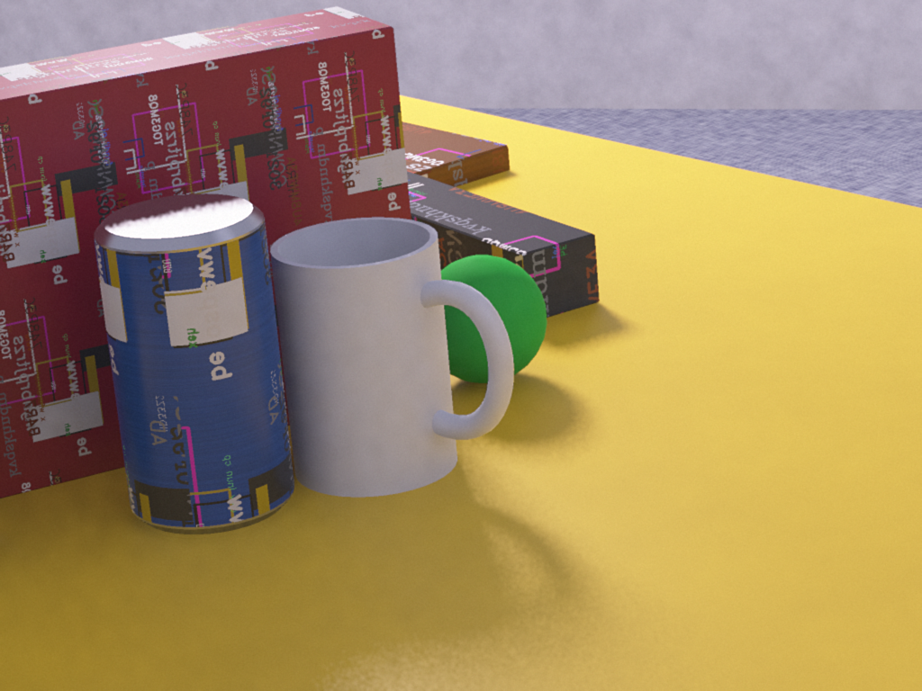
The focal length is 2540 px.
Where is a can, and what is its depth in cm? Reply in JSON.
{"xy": [195, 362], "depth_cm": 96.6}
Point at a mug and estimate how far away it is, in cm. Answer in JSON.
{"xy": [376, 356], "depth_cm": 99.7}
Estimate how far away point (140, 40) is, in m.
4.974
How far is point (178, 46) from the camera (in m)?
1.067
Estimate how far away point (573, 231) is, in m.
1.214
